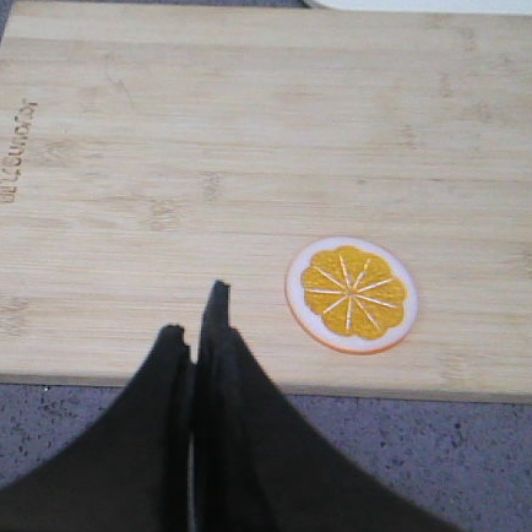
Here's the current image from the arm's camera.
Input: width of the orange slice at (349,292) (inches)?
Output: Somewhere near 2.3 in.
